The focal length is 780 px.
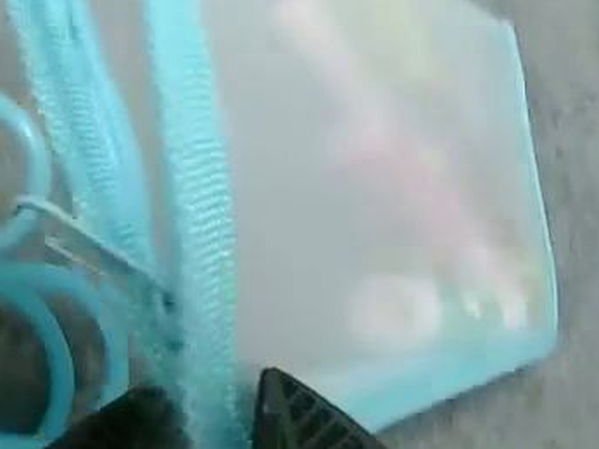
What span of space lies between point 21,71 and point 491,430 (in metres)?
0.188

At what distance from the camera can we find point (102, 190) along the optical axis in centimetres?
11.6

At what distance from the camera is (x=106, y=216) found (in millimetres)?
116

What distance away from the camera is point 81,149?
0.118m

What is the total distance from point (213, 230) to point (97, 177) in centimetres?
1.9

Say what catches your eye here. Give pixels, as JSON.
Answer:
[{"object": "translucent plastic pouch", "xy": [368, 132]}]

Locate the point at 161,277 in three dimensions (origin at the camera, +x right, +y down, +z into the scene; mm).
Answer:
(-21, 8, 118)

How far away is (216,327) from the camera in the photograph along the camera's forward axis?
12.2 cm

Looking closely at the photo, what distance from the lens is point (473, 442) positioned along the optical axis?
0.261 m

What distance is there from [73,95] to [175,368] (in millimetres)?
45

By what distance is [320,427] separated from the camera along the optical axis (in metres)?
0.106

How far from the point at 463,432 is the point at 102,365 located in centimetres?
12.5

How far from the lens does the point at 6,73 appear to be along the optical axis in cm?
20.2

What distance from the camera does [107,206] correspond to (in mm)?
116

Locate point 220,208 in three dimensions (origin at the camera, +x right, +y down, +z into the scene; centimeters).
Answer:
(-1.2, -0.3, 11.8)
